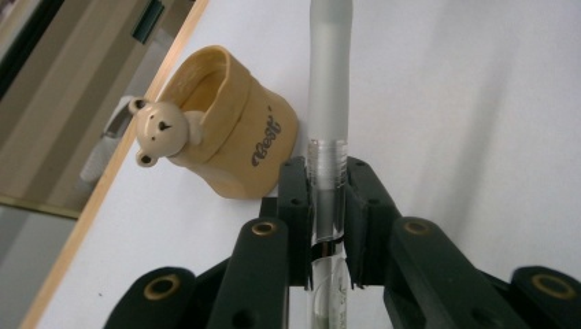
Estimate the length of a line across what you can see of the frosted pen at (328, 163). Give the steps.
Real size ≈ 1.1 cm
Endpoints: (307, 163), (345, 164)
Size in the image = √((345 - 307)² + (164 - 163)²) = 38 px
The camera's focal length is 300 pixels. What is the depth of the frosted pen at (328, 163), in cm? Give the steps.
Distance = focal length · real size / size in the image = 300 · 1.1 / 38 = 8.7 cm
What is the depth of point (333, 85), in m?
0.09
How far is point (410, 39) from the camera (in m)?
0.20
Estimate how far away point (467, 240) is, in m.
0.14
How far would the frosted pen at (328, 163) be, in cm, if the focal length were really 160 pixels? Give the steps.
Distance = focal length · real size / size in the image = 160 · 1.1 / 38 = 4.6 cm
